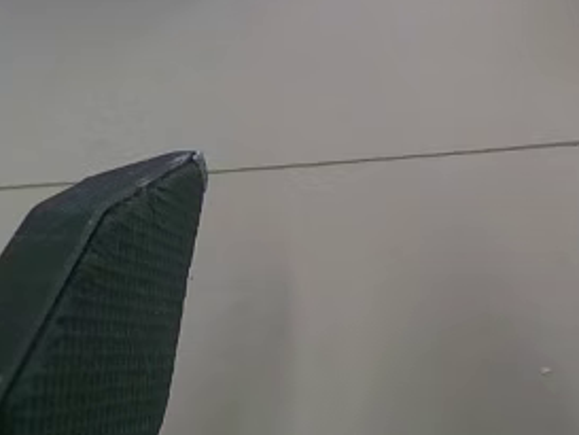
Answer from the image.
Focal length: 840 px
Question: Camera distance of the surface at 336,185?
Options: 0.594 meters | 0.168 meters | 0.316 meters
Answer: 0.168 meters

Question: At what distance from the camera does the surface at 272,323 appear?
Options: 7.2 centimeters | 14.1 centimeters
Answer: 14.1 centimeters

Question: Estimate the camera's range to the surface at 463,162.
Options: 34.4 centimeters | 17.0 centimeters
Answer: 17.0 centimeters

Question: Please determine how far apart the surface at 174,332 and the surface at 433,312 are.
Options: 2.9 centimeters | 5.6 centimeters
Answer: 5.6 centimeters

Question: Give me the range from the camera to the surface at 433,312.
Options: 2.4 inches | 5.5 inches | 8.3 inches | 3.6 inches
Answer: 5.5 inches

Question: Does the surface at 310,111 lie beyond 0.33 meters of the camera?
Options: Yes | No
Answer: No

